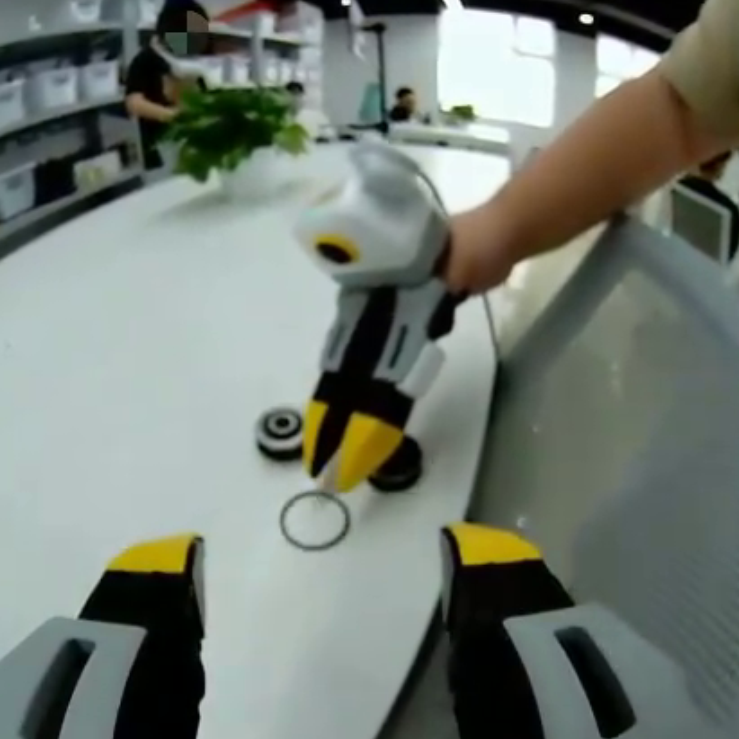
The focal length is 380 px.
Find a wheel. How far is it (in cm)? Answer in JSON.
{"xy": [279, 425], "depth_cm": 27.5}
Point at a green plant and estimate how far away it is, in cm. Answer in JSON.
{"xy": [220, 128], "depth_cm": 68.6}
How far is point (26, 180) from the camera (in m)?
1.54
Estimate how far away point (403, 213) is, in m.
0.19
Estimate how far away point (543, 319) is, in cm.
30.5
